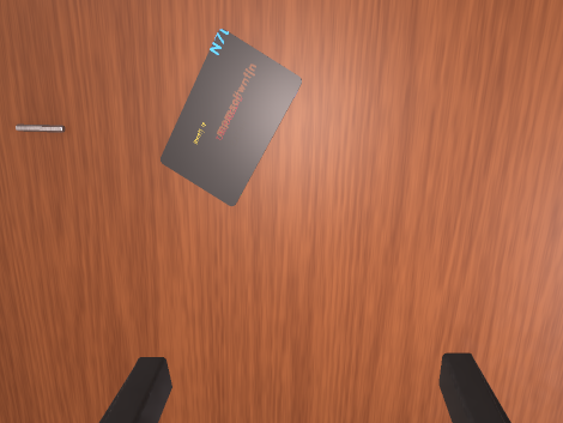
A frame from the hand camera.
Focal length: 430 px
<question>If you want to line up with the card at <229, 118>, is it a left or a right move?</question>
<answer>Pretty sure it's left.</answer>
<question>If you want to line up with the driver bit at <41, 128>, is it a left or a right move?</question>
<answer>Pretty sure it's left.</answer>
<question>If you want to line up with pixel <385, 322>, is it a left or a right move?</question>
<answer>Pretty sure it's right.</answer>
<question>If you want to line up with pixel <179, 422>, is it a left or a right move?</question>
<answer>Pretty sure it's left.</answer>
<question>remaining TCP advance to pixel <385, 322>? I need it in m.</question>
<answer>About 0.115 m along the axis.</answer>
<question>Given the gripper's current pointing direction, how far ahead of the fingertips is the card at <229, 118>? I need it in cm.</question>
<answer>Roughly 14.8 cm.</answer>
